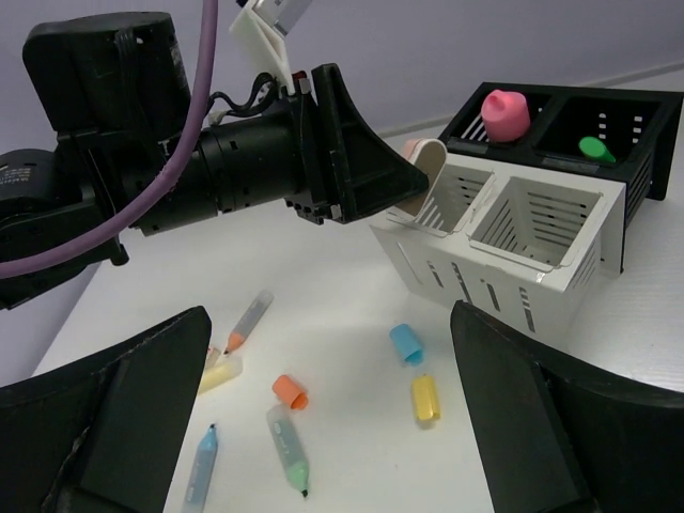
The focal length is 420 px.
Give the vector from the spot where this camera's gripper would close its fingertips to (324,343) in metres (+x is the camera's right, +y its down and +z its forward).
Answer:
(-0.019, 0.083, 0.364)

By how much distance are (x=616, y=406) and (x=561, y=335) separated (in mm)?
330

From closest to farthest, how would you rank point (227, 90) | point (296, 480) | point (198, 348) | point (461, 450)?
point (198, 348)
point (461, 450)
point (296, 480)
point (227, 90)

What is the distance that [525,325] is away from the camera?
0.377m

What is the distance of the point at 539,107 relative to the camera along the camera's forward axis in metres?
0.427

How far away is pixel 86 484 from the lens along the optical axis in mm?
79

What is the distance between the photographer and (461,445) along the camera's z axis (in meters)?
0.383

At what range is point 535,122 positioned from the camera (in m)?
0.399

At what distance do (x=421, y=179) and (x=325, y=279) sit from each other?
280 mm

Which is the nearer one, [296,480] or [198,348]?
[198,348]

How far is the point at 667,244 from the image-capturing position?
1.339 feet

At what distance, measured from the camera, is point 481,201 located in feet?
1.206

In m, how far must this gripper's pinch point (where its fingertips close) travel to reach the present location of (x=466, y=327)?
0.047

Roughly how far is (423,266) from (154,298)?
502 millimetres

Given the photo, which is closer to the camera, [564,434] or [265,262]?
[564,434]

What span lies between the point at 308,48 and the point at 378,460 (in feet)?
1.935

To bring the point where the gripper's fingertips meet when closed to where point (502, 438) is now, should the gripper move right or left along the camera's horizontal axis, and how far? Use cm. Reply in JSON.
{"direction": "right", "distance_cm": 4.4}

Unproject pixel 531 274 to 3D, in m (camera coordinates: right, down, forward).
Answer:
(0.139, 0.011, 0.312)

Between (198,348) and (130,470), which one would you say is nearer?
(130,470)

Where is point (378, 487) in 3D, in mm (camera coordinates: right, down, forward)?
(32, 213, 390)

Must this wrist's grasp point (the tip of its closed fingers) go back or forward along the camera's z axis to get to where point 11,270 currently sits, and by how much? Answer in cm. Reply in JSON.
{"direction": "forward", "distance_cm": 4.0}

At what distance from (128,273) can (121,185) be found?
639 millimetres

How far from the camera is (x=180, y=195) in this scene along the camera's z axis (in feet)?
0.801

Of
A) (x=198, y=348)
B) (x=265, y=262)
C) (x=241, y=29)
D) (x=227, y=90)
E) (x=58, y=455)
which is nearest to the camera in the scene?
(x=58, y=455)

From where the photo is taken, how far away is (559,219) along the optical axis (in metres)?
0.380

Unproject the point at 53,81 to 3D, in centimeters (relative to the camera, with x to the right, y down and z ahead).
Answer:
(-13.6, -8.3, 19.5)

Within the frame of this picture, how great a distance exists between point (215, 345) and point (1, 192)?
0.411m
